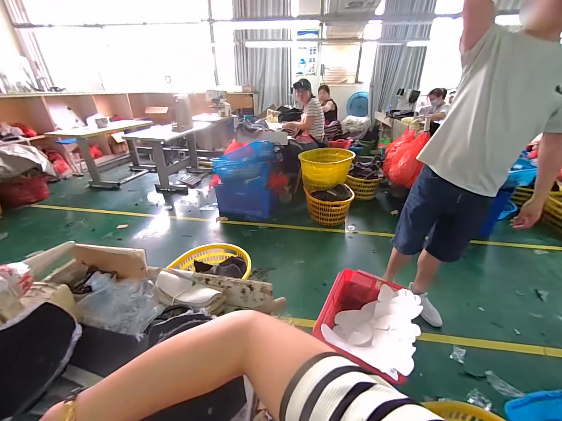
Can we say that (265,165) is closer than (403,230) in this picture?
No

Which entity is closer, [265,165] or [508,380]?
[508,380]

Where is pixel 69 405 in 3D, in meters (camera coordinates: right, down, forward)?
(-0.204, 0.188, 0.230)

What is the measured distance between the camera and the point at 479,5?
2.556 ft

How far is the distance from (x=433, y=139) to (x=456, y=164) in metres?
0.161

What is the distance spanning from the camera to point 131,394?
9.54 inches

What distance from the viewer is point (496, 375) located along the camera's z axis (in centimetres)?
115.2

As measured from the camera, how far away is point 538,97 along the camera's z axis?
3.028ft

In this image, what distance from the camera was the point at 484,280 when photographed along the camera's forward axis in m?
1.792

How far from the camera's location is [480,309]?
1497mm

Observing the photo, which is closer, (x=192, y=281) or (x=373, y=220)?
(x=192, y=281)

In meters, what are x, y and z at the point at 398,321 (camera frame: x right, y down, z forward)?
(0.427, 0.405, 0.866)

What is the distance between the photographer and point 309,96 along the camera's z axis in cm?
254.3

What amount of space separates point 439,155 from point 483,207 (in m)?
0.344

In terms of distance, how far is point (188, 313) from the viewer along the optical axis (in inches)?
16.85

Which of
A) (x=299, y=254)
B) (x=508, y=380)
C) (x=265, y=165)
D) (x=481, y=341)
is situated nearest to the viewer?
(x=508, y=380)

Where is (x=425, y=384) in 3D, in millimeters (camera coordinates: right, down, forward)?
(686, 829, 1137)

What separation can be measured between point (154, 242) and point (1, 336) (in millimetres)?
1976

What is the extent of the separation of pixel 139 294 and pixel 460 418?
1.096 metres

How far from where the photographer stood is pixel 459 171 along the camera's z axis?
1.026 m

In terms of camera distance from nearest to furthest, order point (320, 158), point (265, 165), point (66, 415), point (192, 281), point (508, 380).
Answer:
point (66, 415)
point (192, 281)
point (508, 380)
point (265, 165)
point (320, 158)

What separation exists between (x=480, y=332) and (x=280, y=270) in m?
1.305

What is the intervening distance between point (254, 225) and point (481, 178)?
1.788 meters
